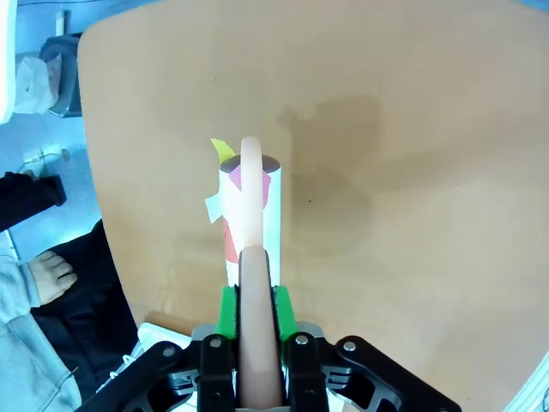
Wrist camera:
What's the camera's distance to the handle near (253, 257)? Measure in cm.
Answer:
16.0 centimetres
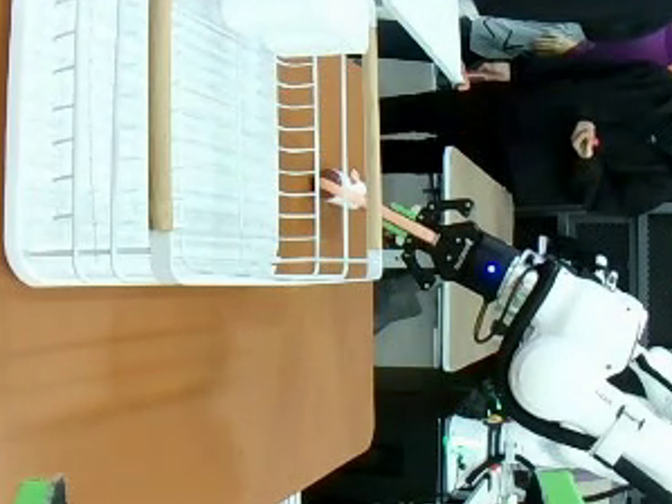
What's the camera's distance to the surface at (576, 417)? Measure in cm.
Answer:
88.1 centimetres
